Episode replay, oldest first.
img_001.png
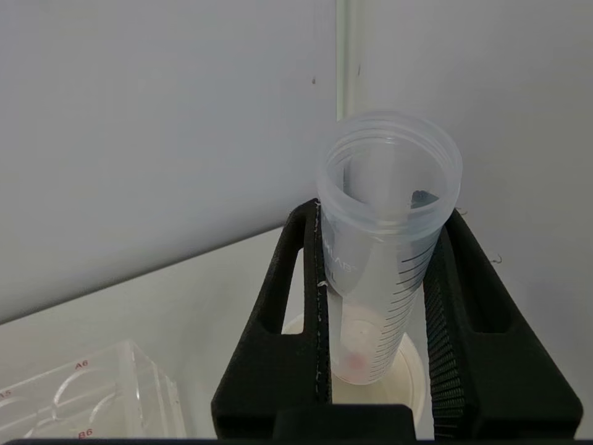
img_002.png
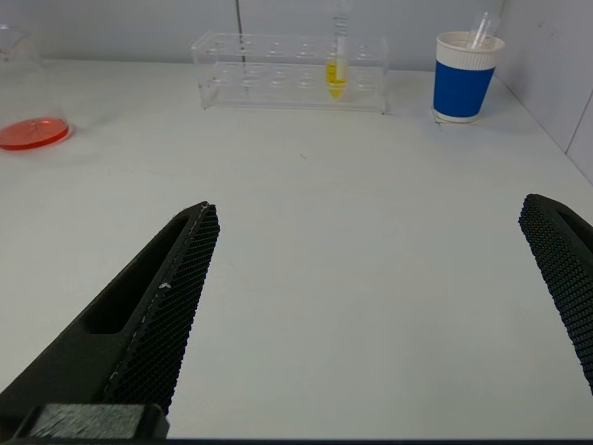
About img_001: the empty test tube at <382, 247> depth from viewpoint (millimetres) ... 103
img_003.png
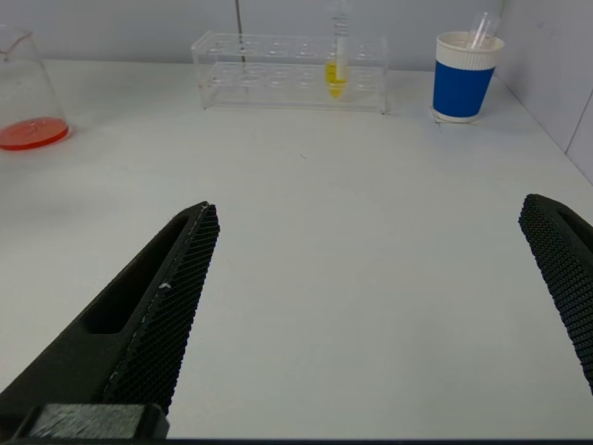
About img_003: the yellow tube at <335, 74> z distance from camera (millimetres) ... 496
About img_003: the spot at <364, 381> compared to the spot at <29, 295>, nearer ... spot at <364, 381>
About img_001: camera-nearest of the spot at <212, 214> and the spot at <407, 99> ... spot at <407, 99>
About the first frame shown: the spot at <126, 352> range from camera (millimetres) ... 227
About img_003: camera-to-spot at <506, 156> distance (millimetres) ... 422
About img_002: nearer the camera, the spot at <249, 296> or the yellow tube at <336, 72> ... spot at <249, 296>
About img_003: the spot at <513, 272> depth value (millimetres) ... 287
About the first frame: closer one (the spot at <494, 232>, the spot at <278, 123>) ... spot at <494, 232>
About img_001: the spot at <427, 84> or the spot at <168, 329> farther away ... spot at <168, 329>
